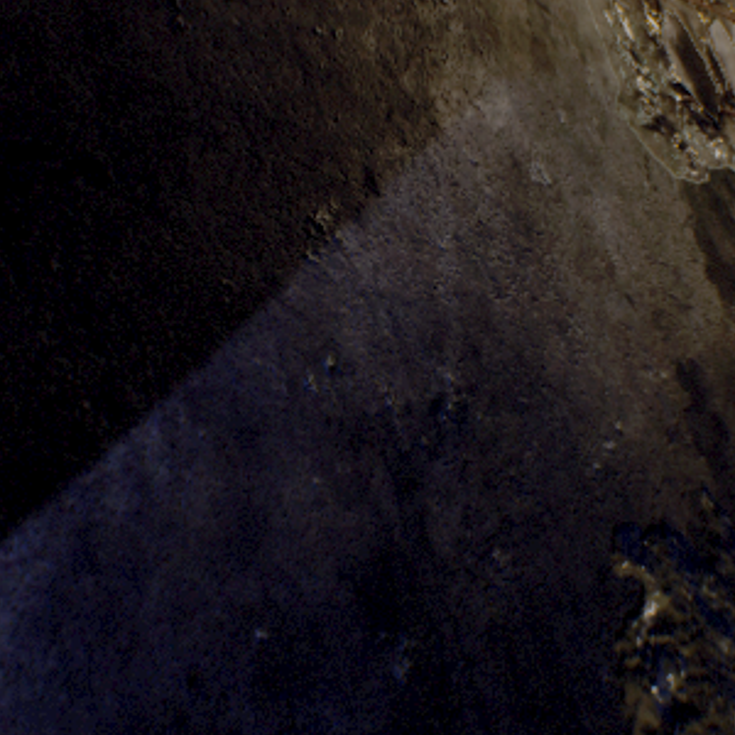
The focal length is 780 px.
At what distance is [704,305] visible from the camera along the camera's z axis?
156 cm

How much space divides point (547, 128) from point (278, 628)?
0.90m

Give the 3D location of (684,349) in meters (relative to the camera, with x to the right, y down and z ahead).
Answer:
(0.60, -0.04, 1.44)

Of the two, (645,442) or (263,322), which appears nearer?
(263,322)

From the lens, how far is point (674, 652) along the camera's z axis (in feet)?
3.82

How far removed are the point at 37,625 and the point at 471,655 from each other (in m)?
0.50

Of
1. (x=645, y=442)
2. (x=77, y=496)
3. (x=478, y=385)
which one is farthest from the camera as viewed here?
(x=645, y=442)

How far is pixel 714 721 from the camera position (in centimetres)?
117

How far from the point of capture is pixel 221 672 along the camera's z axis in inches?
36.3

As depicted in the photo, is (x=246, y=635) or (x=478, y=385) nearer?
(x=246, y=635)

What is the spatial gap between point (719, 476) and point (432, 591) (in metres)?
0.65

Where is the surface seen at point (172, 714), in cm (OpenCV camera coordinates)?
(-19, 34, 90)

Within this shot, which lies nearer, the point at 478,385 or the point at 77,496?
the point at 77,496

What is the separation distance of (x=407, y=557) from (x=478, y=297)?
14.5 inches

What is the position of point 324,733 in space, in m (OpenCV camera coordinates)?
(-0.04, 0.39, 0.96)

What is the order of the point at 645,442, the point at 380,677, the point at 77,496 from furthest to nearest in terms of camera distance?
the point at 645,442, the point at 380,677, the point at 77,496

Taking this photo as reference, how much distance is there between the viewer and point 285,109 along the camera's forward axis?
1.06 m

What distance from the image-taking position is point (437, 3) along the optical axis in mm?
1201

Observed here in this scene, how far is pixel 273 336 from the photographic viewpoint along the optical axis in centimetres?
100

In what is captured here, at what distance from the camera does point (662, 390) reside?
133 cm

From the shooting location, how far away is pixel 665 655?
116 cm

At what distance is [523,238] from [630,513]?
1.44 ft

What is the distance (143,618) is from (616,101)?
4.24ft
